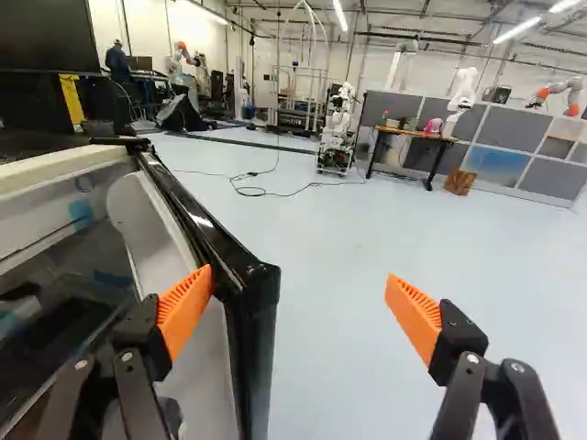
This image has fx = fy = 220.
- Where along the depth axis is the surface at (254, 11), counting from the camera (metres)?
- around 7.038 m
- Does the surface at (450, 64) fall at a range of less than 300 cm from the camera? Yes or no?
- no
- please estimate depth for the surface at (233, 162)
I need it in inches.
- around 126.0 in
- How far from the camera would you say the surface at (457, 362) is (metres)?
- around 0.104 m
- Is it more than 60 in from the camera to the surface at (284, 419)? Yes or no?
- no
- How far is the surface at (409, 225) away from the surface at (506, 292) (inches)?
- around 34.8 in
